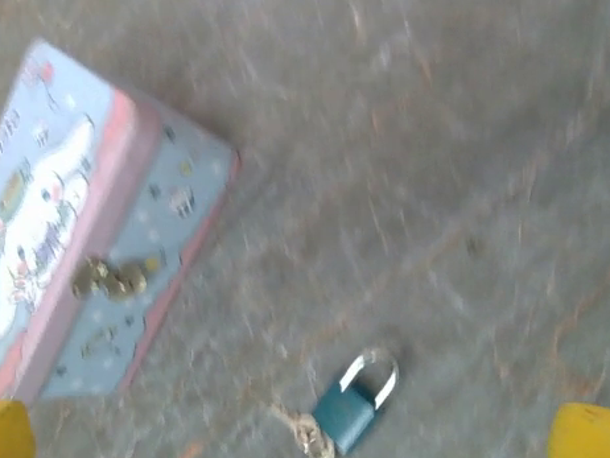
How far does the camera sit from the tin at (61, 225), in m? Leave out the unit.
0.249
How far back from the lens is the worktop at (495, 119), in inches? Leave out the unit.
8.4
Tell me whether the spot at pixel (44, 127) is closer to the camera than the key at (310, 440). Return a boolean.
False
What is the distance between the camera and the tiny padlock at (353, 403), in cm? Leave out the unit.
21.6
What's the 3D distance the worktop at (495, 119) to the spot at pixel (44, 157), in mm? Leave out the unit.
223
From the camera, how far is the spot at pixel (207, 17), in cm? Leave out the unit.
32.9
